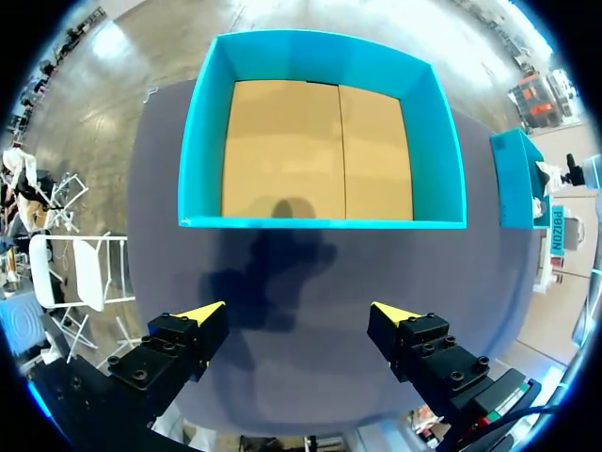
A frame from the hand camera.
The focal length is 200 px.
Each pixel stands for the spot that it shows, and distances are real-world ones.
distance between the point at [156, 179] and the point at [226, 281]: 9.6 inches
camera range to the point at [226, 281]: 12.9 inches
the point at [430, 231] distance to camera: 14.1 inches
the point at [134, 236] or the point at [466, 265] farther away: the point at [466, 265]
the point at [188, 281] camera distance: 12.7 inches
